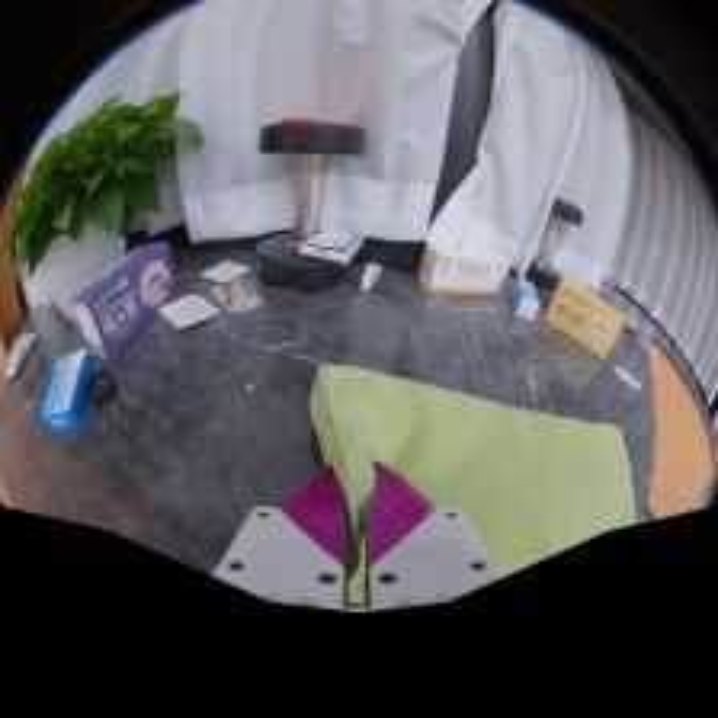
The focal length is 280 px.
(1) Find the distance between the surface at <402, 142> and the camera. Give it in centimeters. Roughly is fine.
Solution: That's 36 cm.
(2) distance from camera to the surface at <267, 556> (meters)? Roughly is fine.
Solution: It's about 0.07 m away.
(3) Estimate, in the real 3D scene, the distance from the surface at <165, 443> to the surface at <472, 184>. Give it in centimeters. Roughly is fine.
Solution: 60 cm or so.
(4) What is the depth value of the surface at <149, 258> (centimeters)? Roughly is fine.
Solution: Somewhere near 29 cm.
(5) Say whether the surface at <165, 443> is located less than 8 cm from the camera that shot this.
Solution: No.
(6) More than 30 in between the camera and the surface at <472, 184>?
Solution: No.
